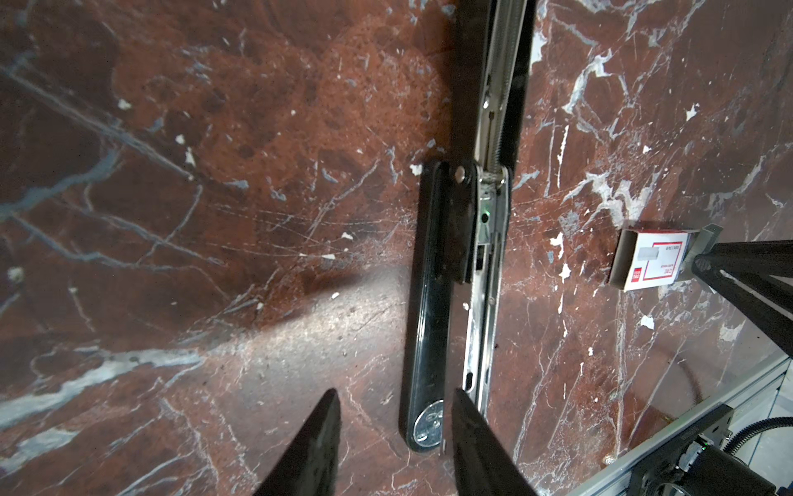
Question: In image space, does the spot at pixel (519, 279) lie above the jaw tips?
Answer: yes

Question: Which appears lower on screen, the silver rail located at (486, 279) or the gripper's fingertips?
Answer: the gripper's fingertips

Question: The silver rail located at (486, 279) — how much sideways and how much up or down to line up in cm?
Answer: right: 4.3 centimetres, up: 1.9 centimetres

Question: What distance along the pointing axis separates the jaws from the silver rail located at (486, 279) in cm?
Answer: about 4.4 centimetres

